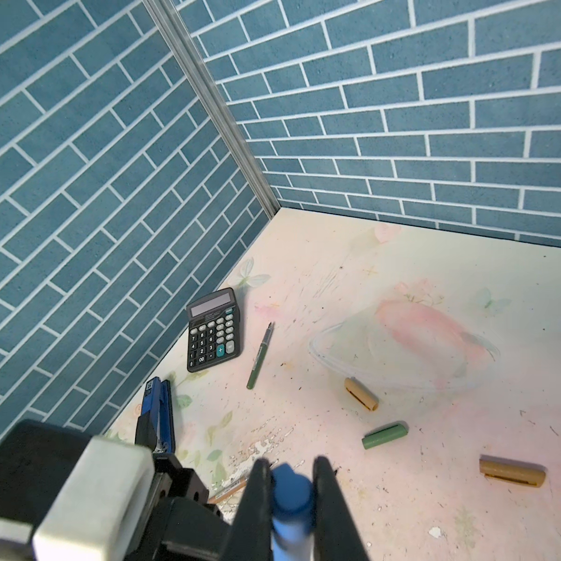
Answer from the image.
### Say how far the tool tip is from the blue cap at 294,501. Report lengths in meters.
about 0.016 meters

